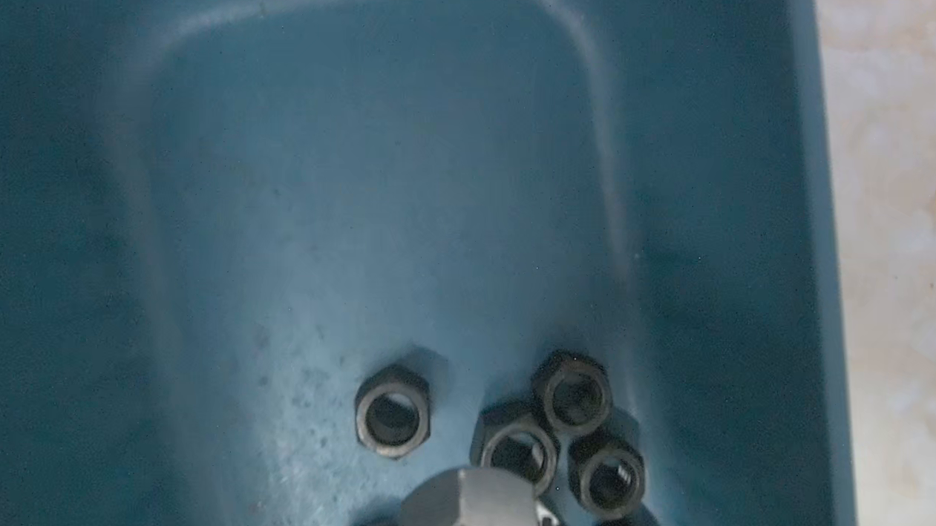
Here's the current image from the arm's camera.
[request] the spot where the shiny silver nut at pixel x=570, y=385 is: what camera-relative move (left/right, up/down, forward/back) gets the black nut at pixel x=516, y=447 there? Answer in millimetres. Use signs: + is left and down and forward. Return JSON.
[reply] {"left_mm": -17, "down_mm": -17, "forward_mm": 1}
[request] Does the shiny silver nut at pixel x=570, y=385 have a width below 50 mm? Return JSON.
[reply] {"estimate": true}
